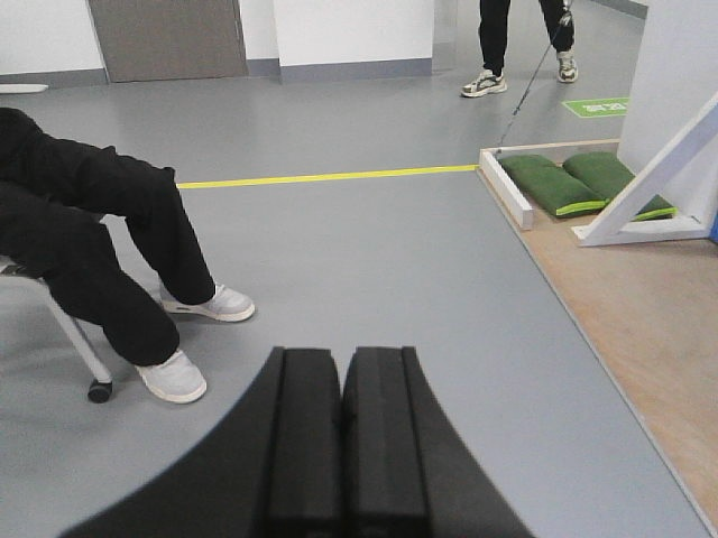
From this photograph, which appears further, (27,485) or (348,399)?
(27,485)

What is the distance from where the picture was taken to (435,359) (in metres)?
1.40

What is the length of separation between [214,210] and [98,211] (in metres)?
0.91

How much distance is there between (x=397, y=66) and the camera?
357.0cm

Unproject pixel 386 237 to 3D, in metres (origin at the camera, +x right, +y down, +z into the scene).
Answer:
(0.146, -0.026, 1.921)

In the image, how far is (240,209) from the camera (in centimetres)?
215.7

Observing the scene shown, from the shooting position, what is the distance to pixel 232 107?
10.712ft

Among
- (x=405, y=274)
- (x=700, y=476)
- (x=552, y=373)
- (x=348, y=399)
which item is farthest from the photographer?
(x=405, y=274)

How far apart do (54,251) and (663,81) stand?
1943 mm

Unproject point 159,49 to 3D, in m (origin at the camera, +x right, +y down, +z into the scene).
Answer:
(-1.226, -1.297, 3.720)

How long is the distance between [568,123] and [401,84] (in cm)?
110.5

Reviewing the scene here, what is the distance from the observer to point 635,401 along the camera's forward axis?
124.3 cm

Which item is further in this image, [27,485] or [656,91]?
[656,91]

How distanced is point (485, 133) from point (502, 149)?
43.4 cm

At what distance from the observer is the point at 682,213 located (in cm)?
186.7

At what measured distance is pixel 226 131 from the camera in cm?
291.2

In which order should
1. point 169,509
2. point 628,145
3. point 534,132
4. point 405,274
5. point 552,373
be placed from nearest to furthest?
point 169,509 → point 552,373 → point 405,274 → point 628,145 → point 534,132

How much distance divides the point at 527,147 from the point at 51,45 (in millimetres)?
3139

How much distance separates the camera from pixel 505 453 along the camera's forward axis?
1.16m

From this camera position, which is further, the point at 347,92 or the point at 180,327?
the point at 347,92

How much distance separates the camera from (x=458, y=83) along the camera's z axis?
11.109 feet

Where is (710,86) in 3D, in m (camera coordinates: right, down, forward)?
(1.113, -0.480, 1.694)

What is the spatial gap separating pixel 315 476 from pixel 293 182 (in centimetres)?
228.1
